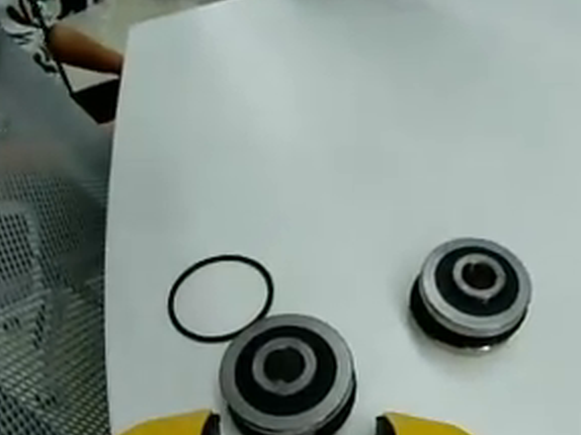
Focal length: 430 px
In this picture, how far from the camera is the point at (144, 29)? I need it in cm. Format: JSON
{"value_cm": 46.8}
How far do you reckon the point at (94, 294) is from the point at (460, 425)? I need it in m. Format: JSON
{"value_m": 0.180}
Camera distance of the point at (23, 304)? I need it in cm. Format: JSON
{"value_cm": 16.7}
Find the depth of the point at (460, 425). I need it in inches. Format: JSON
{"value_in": 4.7}
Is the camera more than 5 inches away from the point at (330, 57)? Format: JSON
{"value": true}
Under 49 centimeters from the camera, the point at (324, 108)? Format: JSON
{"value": true}
